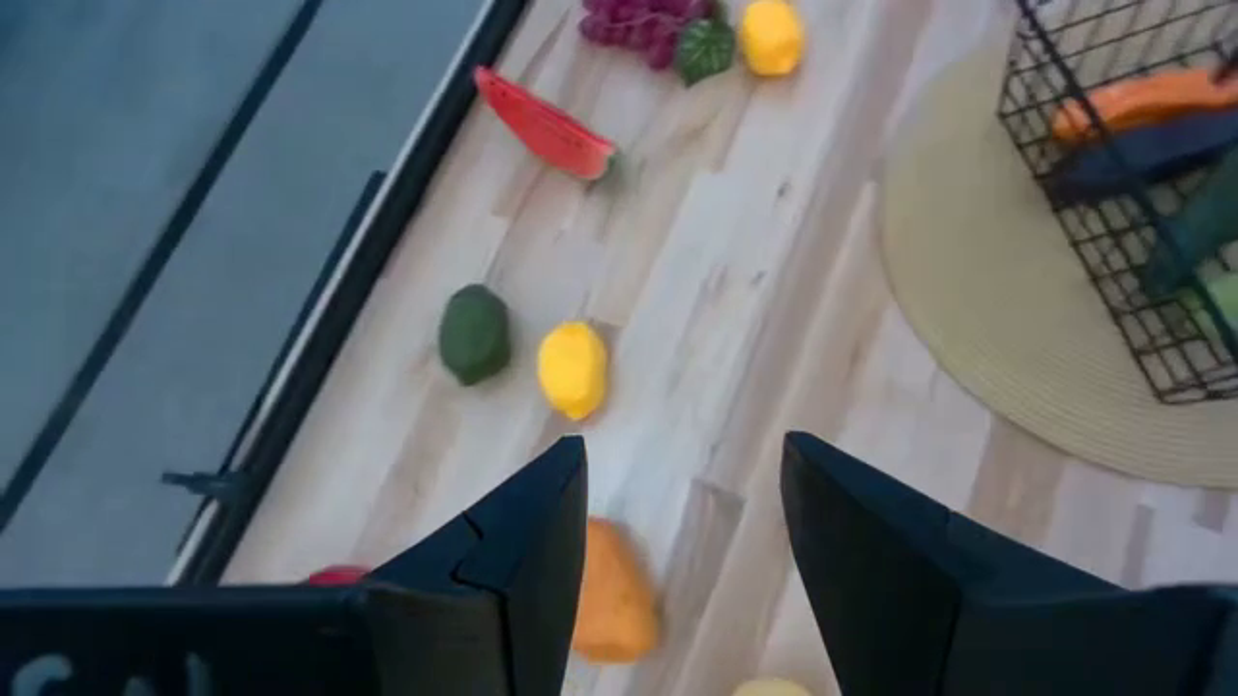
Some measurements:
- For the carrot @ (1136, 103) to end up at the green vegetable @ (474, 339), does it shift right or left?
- left
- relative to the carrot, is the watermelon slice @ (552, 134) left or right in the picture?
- left
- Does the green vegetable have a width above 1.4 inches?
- yes
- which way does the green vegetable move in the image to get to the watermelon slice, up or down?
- up
